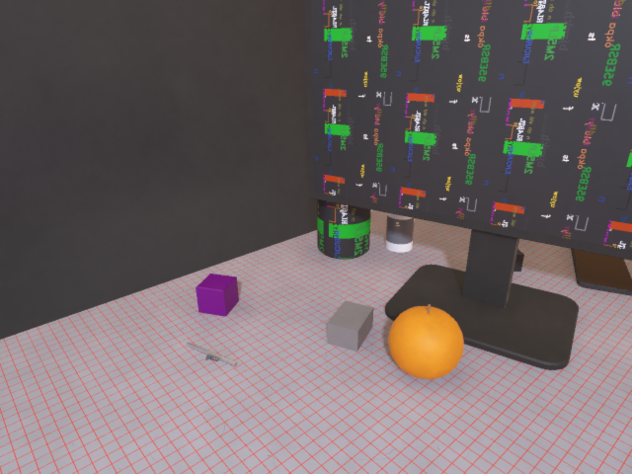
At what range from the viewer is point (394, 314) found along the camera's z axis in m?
0.582

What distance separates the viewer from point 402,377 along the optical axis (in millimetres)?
488

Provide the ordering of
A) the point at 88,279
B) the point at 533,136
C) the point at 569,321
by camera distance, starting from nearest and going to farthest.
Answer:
1. the point at 533,136
2. the point at 569,321
3. the point at 88,279

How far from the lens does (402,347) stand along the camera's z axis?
46.1cm

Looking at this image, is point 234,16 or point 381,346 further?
point 234,16

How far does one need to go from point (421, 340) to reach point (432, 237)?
409 mm

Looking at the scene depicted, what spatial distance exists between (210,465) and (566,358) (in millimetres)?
387

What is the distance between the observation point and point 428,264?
733 millimetres

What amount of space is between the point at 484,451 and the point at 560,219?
268mm

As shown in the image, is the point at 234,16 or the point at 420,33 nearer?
the point at 420,33

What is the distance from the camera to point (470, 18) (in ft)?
1.604

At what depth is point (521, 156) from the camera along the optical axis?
20.02 inches

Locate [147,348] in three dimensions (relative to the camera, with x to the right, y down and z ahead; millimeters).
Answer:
(-200, 132, 539)

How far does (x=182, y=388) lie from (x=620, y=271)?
2.128 feet

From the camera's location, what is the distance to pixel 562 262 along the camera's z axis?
73.5 cm

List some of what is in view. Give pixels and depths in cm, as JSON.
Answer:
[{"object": "monitor", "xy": [479, 143], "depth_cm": 52.8}, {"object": "phone", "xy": [601, 273], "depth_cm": 68.3}, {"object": "block", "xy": [217, 294], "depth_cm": 58.6}]

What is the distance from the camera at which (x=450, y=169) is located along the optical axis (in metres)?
0.557

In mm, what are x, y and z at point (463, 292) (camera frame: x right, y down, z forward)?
(201, 76, 616)
